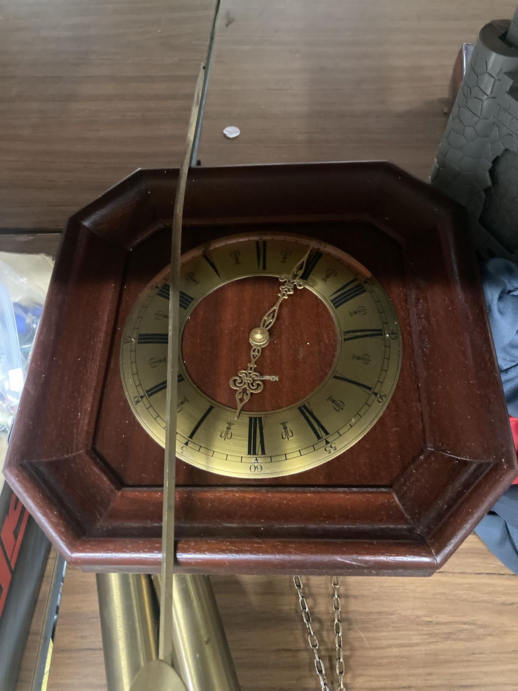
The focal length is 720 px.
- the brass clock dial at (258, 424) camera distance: 50.1 centimeters.
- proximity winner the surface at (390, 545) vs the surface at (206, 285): The surface at (390, 545).
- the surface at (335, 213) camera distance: 58.2 centimeters.
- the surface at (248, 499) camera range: 47.3 centimeters.
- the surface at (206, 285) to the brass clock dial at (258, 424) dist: 12.4 centimeters.
